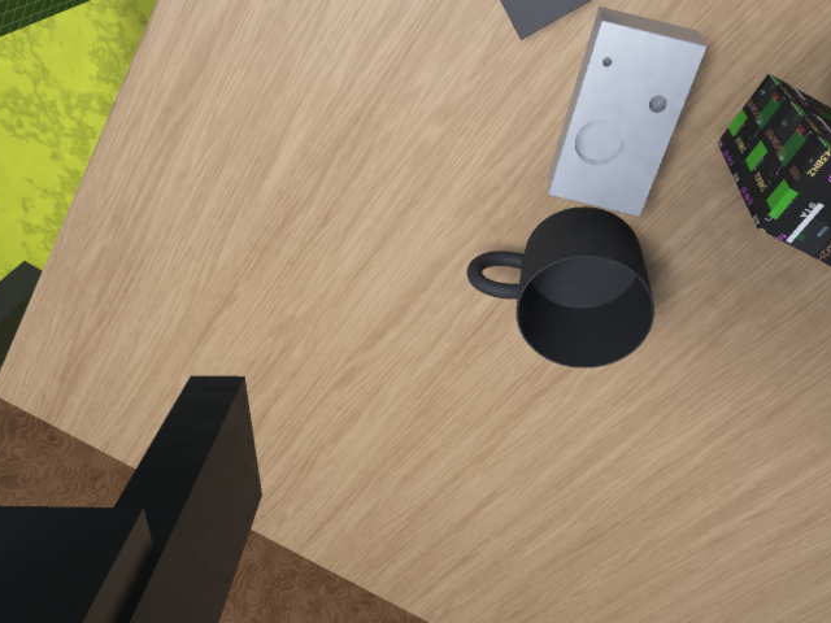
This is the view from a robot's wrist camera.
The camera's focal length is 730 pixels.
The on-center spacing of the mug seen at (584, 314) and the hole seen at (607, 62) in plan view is 14.3 cm.
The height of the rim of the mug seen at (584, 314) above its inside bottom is 6.5 cm.
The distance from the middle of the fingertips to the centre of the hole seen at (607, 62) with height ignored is 4.3 cm.
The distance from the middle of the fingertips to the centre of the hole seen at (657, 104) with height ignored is 8.0 cm.
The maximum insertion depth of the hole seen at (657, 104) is 1.6 cm.
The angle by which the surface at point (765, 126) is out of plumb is 0°.
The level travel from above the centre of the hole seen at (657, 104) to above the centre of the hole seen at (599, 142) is 3.8 cm.
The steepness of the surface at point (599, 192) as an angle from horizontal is 0°.
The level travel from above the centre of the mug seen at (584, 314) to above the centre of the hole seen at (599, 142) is 9.7 cm.
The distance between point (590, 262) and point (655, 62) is 14.8 cm.
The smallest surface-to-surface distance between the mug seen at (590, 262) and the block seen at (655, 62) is 1.4 cm.
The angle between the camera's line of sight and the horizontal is 54°.
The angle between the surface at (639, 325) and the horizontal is 89°.
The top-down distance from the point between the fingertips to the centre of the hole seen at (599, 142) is 8.4 cm.
